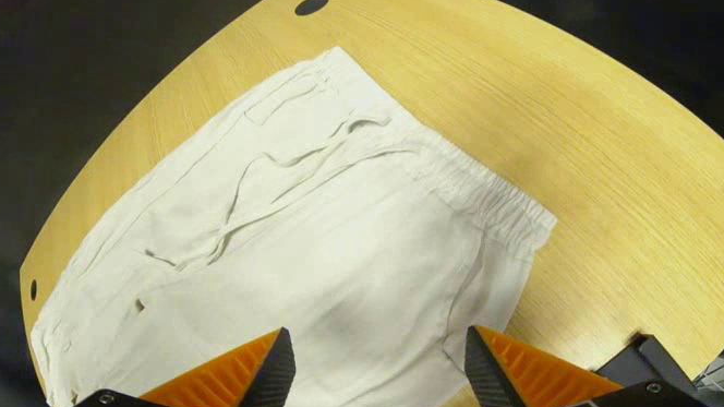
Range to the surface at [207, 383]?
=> 9.7 cm
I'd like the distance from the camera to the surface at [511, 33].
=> 27.6 cm
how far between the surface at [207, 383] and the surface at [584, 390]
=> 12.4 cm
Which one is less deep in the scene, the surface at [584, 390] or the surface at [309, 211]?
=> the surface at [584, 390]
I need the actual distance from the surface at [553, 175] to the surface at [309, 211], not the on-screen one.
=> 18.5 cm
